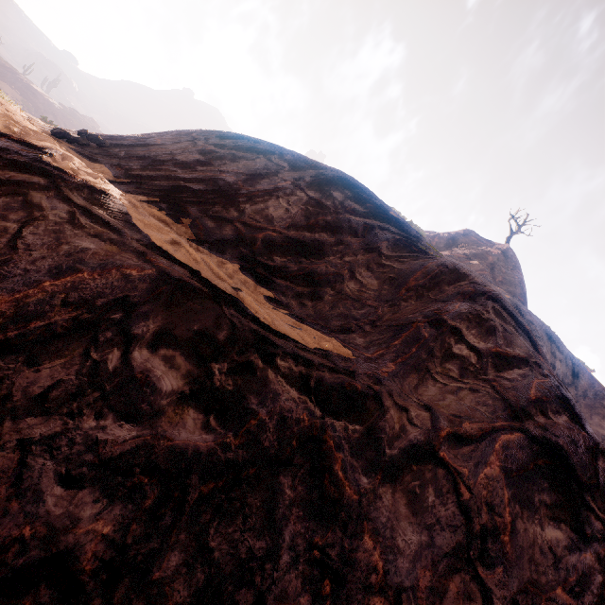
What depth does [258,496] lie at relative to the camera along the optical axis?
1303mm

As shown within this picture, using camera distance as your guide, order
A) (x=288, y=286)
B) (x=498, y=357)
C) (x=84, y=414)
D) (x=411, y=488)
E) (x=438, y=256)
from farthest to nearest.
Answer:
(x=438, y=256) > (x=288, y=286) > (x=498, y=357) > (x=411, y=488) > (x=84, y=414)

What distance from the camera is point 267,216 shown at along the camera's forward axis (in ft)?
13.0

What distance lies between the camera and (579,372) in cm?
1639

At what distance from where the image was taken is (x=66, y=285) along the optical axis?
137 centimetres

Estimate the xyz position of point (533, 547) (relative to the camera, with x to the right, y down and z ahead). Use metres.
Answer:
(1.14, 1.21, 1.49)

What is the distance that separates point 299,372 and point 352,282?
2.13m

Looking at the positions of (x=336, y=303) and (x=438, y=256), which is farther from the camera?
(x=438, y=256)

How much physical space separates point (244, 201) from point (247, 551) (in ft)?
12.2

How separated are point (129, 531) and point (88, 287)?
102 centimetres

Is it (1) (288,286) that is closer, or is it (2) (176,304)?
(2) (176,304)

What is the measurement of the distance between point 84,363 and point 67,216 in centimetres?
82

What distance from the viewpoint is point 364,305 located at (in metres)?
3.27

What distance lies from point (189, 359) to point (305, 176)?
14.6 feet

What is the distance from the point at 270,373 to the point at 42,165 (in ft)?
5.74

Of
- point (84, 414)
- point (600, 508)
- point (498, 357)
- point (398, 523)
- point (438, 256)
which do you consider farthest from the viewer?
point (438, 256)

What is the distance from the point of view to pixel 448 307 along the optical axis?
305 cm

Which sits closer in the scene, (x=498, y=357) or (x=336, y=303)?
(x=498, y=357)

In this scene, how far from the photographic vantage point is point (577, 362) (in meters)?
16.9

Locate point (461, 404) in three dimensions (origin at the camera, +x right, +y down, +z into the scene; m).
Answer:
(1.06, 0.68, 2.02)

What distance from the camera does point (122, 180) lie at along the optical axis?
3977 mm

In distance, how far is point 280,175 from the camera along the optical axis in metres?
4.98

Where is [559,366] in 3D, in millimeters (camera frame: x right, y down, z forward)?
(12422, 3088, 14641)
